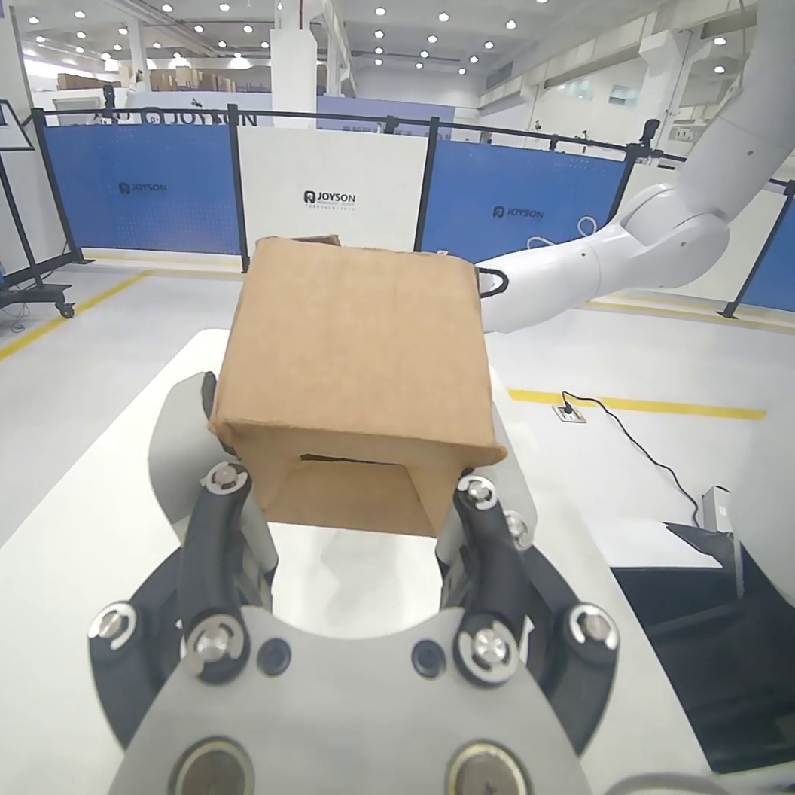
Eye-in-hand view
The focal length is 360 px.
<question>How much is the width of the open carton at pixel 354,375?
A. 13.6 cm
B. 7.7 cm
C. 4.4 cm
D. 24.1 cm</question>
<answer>B. 7.7 cm</answer>
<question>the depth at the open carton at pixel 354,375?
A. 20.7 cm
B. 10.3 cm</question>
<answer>B. 10.3 cm</answer>
